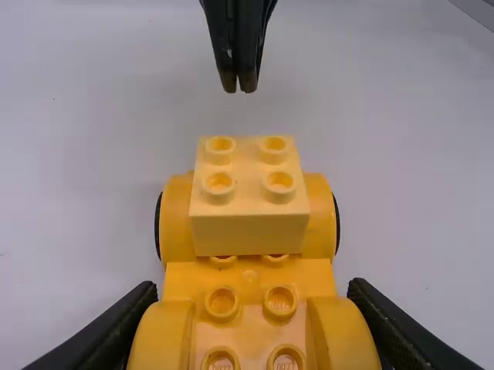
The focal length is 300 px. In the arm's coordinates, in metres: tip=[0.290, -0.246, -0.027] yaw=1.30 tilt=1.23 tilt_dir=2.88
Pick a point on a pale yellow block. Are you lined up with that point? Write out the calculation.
Pale yellow block: at (251, 233)
Where the gripper would land if lowered vertically: (255, 297)
Offset right in the picture ≈ 0.000 m
Offset up in the picture ≈ 0.008 m
Picture right, in the arm's axes = (cos(yaw), sin(yaw)) = (cos(1.30), sin(1.30)) = (0.267, 0.964)
Picture up, in the arm's axes = (-sin(yaw), cos(yaw)) = (-0.964, 0.267)
Move = offset right * picture right + offset up * picture up = 0.000 * (0.267, 0.964) + 0.008 * (-0.964, 0.267) = (-0.008, 0.002) m
Target = tip + move = (0.290, -0.246) + (-0.008, 0.002) = (0.282, -0.244) m
Length of the move = sqrt((-0.008)^2 + 0.002^2) = 0.008 m
Lined up (within 0.02 m)? 0.008 < 0.02, so yes
